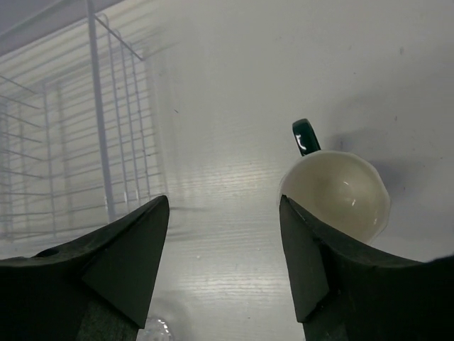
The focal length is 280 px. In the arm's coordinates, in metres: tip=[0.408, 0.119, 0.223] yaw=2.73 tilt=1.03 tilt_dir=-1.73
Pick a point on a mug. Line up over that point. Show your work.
Mug: pixel (338, 192)
Spot straight below the gripper: (297, 201)
Gap right in the picture: about 0.047 m
Gap up in the picture: about 0.010 m
Picture right, in the arm's axes = (cos(yaw), sin(yaw)) = (cos(2.73), sin(2.73)) = (-0.916, 0.400)
Picture up, in the arm's axes = (-sin(yaw), cos(yaw)) = (-0.400, -0.916)
Move = gap right * picture right + gap up * picture up = 0.047 * (-0.916, 0.400) + 0.010 * (-0.400, -0.916) = (-0.047, 0.010) m
Goal = tip + move = (0.408, 0.119) + (-0.047, 0.010) = (0.361, 0.129) m
Distance to move = sqrt((-0.047)^2 + 0.010^2) = 0.048 m
Lined up before the move (within 0.02 m)? 0.048 >= 0.02, so no
